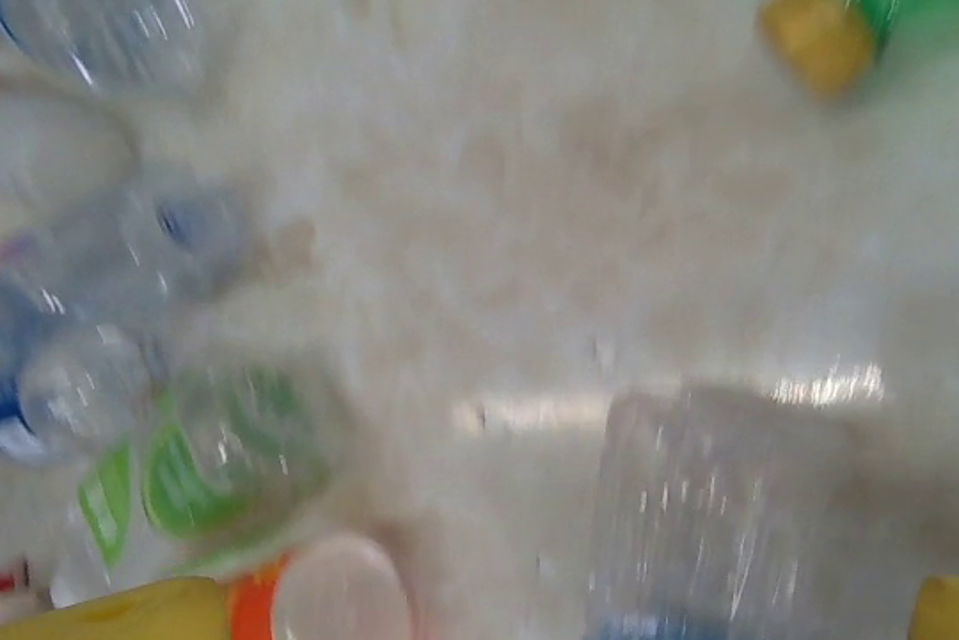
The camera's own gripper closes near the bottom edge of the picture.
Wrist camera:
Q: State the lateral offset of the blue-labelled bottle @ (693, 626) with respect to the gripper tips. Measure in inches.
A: Around 1.5in right.
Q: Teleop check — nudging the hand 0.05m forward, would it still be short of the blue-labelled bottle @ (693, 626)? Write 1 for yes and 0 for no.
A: 1
